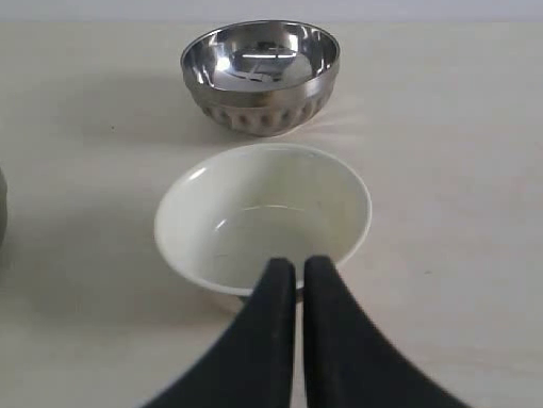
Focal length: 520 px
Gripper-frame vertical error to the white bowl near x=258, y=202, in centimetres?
Down: 9.2cm
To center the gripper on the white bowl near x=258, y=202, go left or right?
Left
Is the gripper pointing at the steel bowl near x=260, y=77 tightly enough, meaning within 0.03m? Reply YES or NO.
NO
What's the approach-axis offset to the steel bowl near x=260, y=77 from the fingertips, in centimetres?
Around 38.6cm
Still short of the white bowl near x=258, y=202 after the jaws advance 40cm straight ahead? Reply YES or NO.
NO
